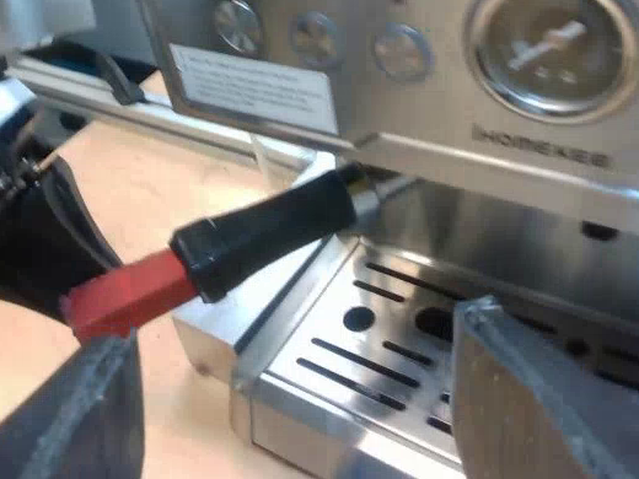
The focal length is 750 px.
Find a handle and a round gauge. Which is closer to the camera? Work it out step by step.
Handle: pixel (268, 220), depth ≈ 36.1 cm
Round gauge: pixel (551, 42), depth ≈ 19.3 cm
Comparison: 19.3 < 36.1
Closer: round gauge
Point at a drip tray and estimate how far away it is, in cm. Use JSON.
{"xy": [391, 318], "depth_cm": 42.5}
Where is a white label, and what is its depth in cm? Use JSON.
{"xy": [256, 85], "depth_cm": 26.8}
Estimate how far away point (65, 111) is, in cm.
78.1
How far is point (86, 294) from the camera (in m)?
0.308
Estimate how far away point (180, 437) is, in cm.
45.9
